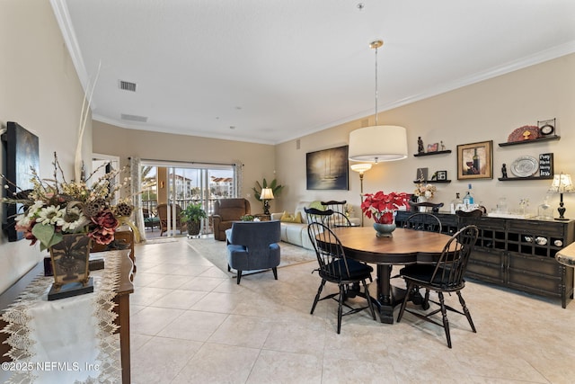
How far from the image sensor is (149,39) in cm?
284

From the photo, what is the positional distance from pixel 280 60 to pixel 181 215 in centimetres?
573

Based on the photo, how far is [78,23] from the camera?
258cm

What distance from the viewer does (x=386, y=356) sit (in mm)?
2016

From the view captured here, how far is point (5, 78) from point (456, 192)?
501cm

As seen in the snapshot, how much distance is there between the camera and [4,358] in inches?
43.9

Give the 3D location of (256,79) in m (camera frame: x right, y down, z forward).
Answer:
(-0.47, -1.71, 3.91)

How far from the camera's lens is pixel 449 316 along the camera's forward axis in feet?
8.64

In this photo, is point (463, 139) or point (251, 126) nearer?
point (463, 139)

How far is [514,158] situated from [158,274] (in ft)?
17.6

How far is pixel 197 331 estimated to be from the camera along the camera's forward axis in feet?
7.86

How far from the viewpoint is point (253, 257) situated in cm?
356

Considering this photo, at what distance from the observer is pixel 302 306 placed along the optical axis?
2879 millimetres

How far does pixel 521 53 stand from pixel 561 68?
459mm

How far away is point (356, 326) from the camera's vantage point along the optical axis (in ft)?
8.05

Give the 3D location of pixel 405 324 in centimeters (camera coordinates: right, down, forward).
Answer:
(115, 128, 249)

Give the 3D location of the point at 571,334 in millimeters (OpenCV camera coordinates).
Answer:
(2534, 1265, 2289)

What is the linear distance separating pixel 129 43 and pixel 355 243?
3310 millimetres

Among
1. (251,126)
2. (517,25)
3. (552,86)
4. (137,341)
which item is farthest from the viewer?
(251,126)

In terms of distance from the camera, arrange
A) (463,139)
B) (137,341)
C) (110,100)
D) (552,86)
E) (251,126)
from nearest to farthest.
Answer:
(137,341), (552,86), (463,139), (110,100), (251,126)

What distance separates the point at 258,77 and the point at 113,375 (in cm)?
369

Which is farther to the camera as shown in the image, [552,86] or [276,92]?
[276,92]

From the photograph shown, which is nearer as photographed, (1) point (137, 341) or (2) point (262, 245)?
(1) point (137, 341)
